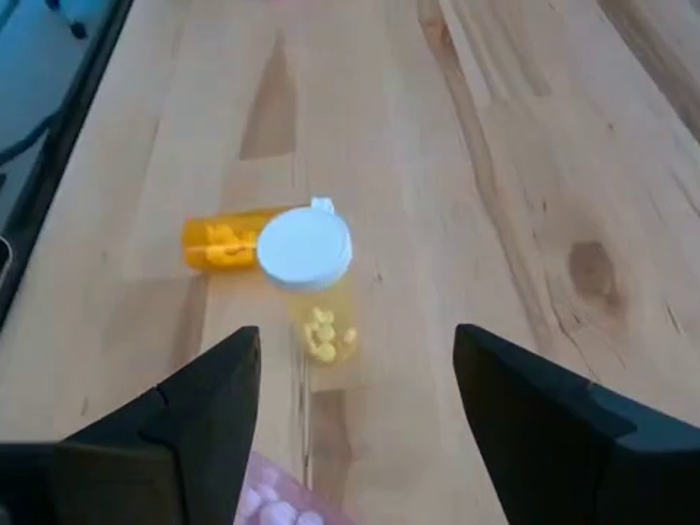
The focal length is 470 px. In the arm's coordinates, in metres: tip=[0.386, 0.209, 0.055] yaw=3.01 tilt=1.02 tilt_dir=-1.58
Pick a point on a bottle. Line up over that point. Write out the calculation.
Bottle: pixel (305, 241)
Going straight down, the gripper lands at: (385, 427)
Gap right in the picture ≈ -0.015 m
Gap up in the picture ≈ 0.032 m
Picture right, in the arm's axes = (cos(yaw), sin(yaw)) = (cos(3.01), sin(3.01)) = (-0.991, 0.131)
Picture up, in the arm's axes = (-sin(yaw), cos(yaw)) = (-0.131, -0.991)
Move = gap right × picture right + gap up × picture up = -0.015 × (-0.991, 0.131) + 0.032 × (-0.131, -0.991) = (0.011, -0.034) m
Goal = tip + move = (0.386, 0.209) + (0.011, -0.034) = (0.397, 0.175) m
Distance to move = √(0.011² + (-0.034)²) = 0.036 m
Lined up before moving (within 0.02 m)? 0.036 ≥ 0.02, so no
